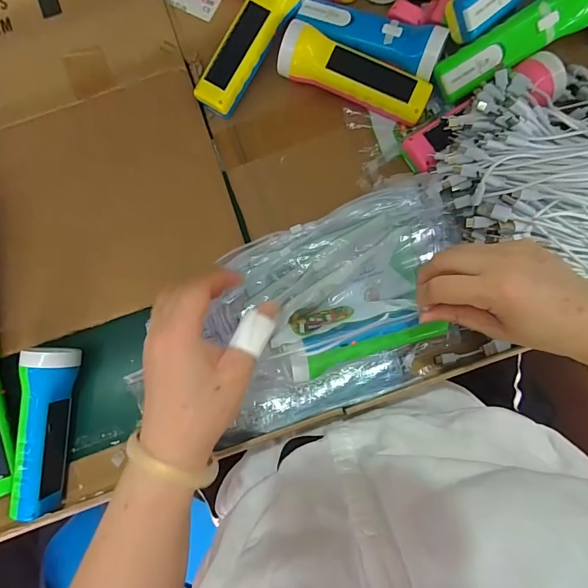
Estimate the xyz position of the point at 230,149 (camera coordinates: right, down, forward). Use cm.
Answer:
(-7.1, -16.1, 43.1)

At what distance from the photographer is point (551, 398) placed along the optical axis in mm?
963

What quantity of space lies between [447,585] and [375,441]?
0.456ft

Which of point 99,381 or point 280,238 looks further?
point 99,381

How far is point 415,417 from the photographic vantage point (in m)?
0.35

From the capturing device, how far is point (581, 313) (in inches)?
10.18

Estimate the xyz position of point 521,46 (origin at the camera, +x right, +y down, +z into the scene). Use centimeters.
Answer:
(22.2, -24.1, 37.6)

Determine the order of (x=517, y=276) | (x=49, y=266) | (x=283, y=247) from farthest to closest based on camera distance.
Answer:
(x=49, y=266)
(x=283, y=247)
(x=517, y=276)

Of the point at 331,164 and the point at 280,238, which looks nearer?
the point at 280,238

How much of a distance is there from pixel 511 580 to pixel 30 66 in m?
0.64

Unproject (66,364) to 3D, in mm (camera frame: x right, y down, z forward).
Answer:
(-235, 73, 397)

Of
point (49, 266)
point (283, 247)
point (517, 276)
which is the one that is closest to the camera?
point (517, 276)

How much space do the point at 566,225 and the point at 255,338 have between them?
28.6 cm

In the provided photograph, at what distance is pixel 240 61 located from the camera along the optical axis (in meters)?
0.40

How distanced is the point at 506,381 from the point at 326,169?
0.36 meters

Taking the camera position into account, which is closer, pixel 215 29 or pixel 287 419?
pixel 287 419

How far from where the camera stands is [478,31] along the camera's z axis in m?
0.38

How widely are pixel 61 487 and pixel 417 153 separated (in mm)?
504

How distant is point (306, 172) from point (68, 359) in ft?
1.05

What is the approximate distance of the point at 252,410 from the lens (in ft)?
1.30

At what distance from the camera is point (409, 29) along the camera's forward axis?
1.287 ft

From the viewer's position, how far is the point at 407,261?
1.263 ft

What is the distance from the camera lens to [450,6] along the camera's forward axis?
37.8 cm
